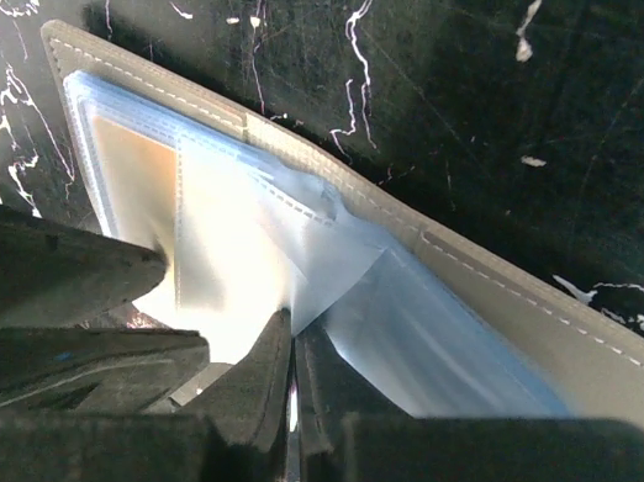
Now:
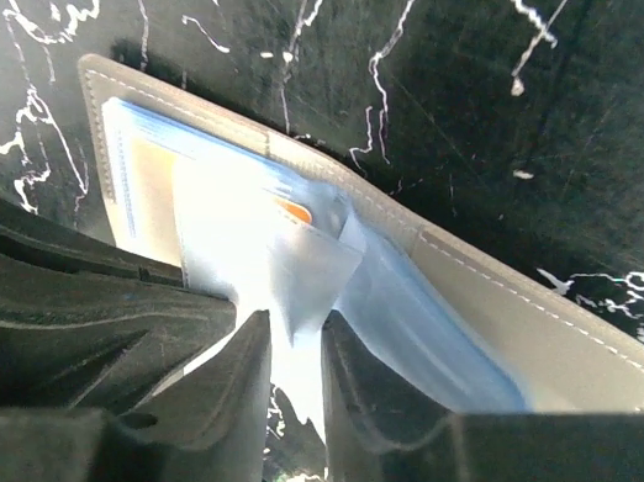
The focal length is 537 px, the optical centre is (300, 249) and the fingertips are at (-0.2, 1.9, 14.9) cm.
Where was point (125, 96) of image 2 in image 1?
[91, 70]
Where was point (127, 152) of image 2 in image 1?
[95, 133]
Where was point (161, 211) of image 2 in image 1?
[140, 200]
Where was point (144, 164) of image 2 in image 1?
[116, 148]
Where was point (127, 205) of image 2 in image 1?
[101, 190]
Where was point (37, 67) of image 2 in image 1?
[10, 43]
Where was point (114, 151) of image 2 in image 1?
[82, 131]
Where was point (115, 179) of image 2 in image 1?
[87, 163]
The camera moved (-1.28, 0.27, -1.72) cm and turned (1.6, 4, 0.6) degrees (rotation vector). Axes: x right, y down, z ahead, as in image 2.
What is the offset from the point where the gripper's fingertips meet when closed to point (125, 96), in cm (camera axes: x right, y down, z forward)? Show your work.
Same point in image 1: (91, 70)
Lens distortion: small
With the camera's turn undone = (91, 70) rotated by (-1.6, -4, -0.6) degrees = (47, 84)
Disparity in x = 47 - 125 = -78 px
Pixels from centre = 47 - 300 = -253 px
Depth = (focal length · move right - pixels from centre · move ahead) / disparity = (537 · (-1.28) - (-253) · (-1.72)) / (-78) = (-687.36 - 435.16) / (-78) = -1122.52 / (-78) = 14.4 cm
Right of the camera = (x - centre x) · depth / focal length = (125 - 300) · 14.4 / 537 = -4.7 cm
Down from the camera = (y - centre y) · depth / focal length = (96 - 249) · 14.4 / 537 = -4.1 cm
Offset = (right, down, depth) - fingertips = (-4.7, -4.1, 14.4) - (-0.2, 1.9, 14.9) = (-4.5, -6.0, -0.5) cm
Would the fingertips close on that exact spot? no
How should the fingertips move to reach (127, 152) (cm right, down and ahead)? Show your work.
Same point in image 1: (95, 133)
Lens distortion: small
With the camera's turn undone = (95, 133) rotated by (-1.6, -4, -0.6) degrees = (51, 148)
Disparity in x = 51 - 127 = -76 px
Pixels from centre = 51 - 300 = -249 px
Depth = (focal length · move right - pixels from centre · move ahead) / disparity = (537 · (-1.28) - (-249) · (-1.72)) / (-76) = (-687.36 - 428.28) / (-76) = -1115.64 / (-76) = 14.7 cm
Right of the camera = (x - centre x) · depth / focal length = (127 - 300) · 14.7 / 537 = -4.7 cm
Down from the camera = (y - centre y) · depth / focal length = (152 - 249) · 14.7 / 537 = -2.7 cm
Offset = (right, down, depth) - fingertips = (-4.7, -2.7, 14.7) - (-0.2, 1.9, 14.9) = (-4.5, -4.6, -0.2) cm
Would the fingertips close on that exact spot? no
